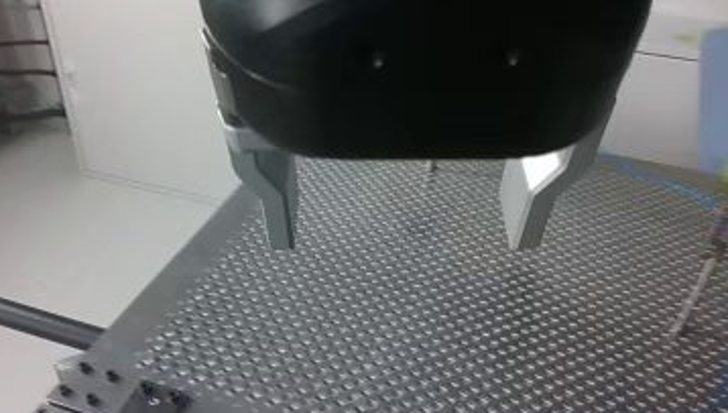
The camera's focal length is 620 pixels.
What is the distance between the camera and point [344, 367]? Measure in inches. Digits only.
25
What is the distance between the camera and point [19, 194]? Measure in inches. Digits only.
79
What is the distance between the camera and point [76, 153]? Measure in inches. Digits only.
81
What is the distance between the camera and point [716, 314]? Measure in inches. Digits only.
29
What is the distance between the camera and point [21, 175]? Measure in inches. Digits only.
83
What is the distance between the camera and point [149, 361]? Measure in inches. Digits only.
25
